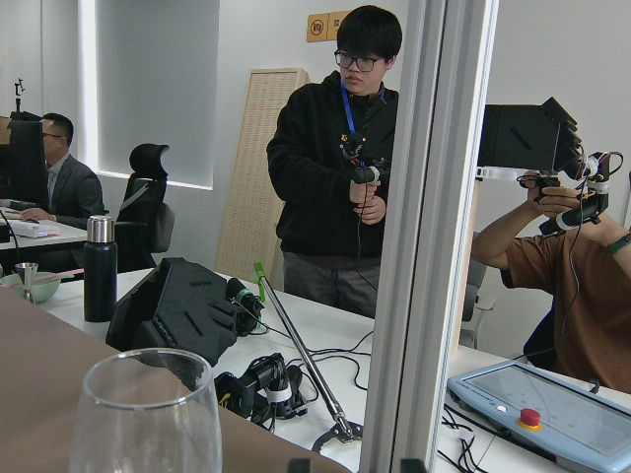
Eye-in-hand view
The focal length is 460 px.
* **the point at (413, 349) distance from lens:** 0.38 m.
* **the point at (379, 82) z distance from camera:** 1.34 m.
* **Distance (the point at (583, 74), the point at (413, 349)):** 2.09 m.
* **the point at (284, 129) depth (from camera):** 1.43 m.
